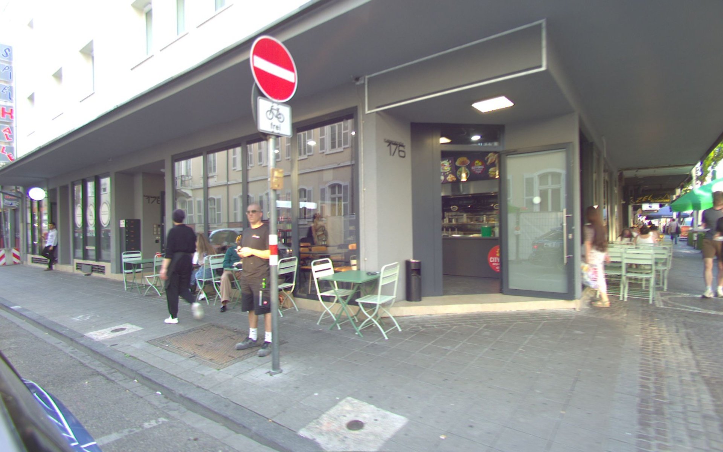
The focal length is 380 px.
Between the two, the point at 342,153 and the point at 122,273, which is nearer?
the point at 122,273

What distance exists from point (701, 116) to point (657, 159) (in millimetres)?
6042

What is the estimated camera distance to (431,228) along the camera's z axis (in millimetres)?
6107

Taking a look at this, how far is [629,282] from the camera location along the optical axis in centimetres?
714

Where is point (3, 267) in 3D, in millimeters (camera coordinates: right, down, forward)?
(-16131, 1918, 17207)

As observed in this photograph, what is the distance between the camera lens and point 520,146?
19.7ft

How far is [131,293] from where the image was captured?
8.42 m

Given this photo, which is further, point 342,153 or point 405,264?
point 342,153

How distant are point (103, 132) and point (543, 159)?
885 centimetres

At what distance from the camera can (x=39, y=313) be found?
6.80 metres

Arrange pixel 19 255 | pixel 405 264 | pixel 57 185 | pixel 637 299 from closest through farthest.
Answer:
pixel 405 264 < pixel 637 299 < pixel 57 185 < pixel 19 255

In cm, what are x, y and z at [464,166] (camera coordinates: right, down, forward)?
(292, -151, 1006)

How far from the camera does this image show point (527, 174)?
6077 mm

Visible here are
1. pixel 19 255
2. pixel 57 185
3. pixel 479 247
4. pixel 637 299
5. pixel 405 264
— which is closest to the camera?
pixel 405 264

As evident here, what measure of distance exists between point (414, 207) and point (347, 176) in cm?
1508

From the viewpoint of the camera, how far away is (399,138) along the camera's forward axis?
5.81m

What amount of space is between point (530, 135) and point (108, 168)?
37.4 feet

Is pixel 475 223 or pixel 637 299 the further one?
pixel 475 223

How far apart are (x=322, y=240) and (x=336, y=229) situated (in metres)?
6.18

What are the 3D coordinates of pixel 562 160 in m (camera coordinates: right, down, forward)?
(3.16, -0.96, 5.77)

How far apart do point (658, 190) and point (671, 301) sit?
21.4m

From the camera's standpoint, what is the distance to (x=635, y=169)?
15320 mm

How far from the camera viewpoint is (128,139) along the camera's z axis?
8917 millimetres
